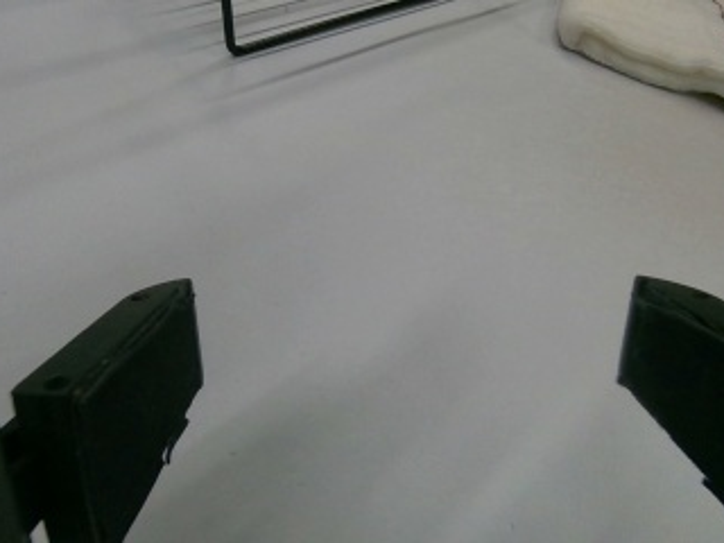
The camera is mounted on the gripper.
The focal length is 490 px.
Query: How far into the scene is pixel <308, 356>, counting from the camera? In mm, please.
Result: Estimated at 144 millimeters.
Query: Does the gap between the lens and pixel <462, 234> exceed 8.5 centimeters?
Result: Yes.
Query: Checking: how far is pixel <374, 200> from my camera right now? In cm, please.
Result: About 18.6 centimeters from the camera.
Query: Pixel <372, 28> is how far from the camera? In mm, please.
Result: Roughly 266 millimeters.
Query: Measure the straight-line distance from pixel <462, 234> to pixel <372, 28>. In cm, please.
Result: approx 14.9 centimeters
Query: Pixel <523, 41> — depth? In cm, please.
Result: Estimated at 28.0 centimeters.
